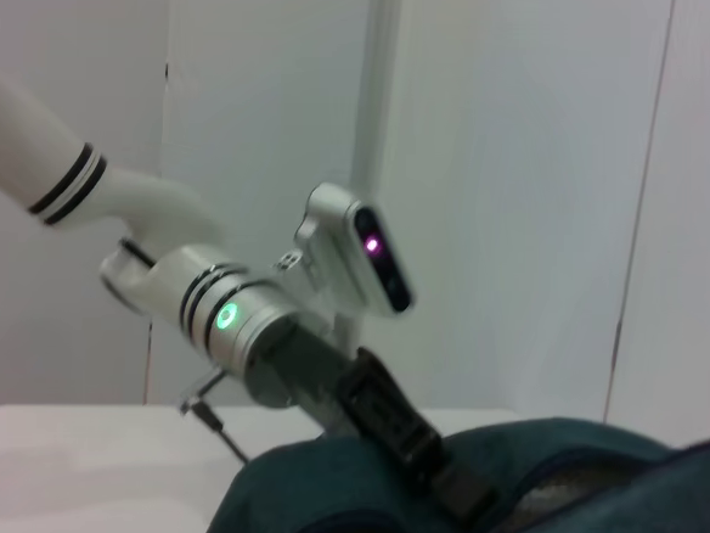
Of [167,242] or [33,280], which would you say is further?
[33,280]

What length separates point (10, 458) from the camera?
66.9cm

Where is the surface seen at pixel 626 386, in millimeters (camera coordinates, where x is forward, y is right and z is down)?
(675, 249, 110)

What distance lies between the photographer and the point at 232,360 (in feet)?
1.648

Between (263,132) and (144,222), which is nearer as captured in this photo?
(144,222)

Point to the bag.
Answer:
(334, 497)

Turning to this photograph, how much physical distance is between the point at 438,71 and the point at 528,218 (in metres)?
0.359

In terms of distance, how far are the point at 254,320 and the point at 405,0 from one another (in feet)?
2.923

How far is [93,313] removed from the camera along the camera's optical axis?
1.529 metres

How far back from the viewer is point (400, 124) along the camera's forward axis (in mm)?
1231

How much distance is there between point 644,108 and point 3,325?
1301mm

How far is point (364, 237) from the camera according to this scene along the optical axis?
591mm

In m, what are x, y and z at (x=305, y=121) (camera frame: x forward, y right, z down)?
(1.480, -0.098, -0.291)

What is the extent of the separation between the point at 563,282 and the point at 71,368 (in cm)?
114.0

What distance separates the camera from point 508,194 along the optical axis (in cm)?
88.2

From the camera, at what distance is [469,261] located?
0.974 meters

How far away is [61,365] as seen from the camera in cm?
154.5

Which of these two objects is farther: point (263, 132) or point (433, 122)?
point (263, 132)
